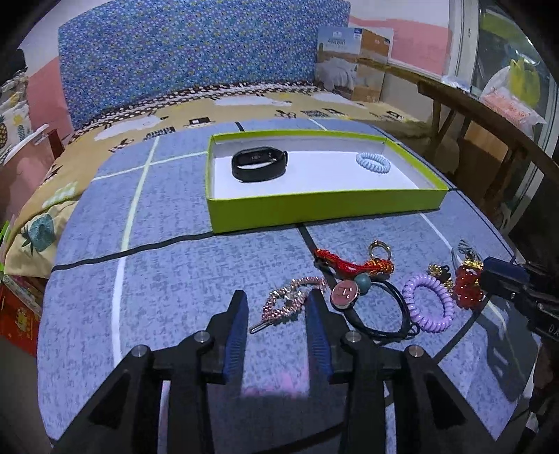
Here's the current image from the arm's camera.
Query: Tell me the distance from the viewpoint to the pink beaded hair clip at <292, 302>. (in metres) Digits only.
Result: 0.135
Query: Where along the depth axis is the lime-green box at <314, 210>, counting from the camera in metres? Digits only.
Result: 0.177
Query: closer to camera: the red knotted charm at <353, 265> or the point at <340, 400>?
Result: point at <340, 400>
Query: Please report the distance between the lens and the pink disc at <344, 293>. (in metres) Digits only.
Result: 0.134
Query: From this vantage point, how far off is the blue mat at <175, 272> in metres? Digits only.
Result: 0.146
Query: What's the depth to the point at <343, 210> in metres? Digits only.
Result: 0.185
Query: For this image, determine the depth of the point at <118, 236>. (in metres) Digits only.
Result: 0.164
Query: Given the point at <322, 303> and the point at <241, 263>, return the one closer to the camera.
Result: point at <322, 303>
